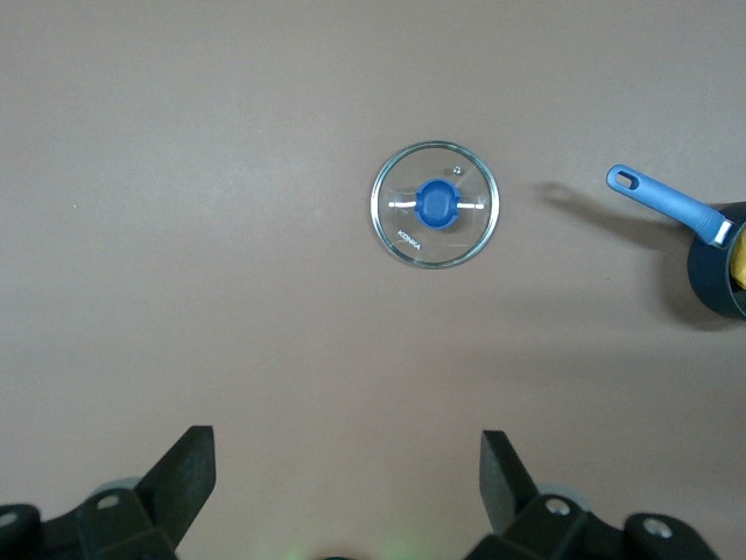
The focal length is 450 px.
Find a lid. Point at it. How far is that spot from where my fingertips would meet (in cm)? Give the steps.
Where the fingertips would meet: at (348, 456), depth ~ 16.4 cm
Lid: at (436, 198), depth ~ 56.8 cm
Ahead = object depth - fingertip depth = 56.8 - 16.4 = 40.4 cm
Right of the fingertips ~ 8.6 cm
Down from the fingertips ~ -17.0 cm
Total distance = sqrt(ahead**2 + right**2 + down**2) = sqrt(40.4**2 + 8.6**2 + (-17.0)**2) = 44.7 cm
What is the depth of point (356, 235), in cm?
63.4
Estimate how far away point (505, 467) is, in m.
0.123
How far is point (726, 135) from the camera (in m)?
0.596
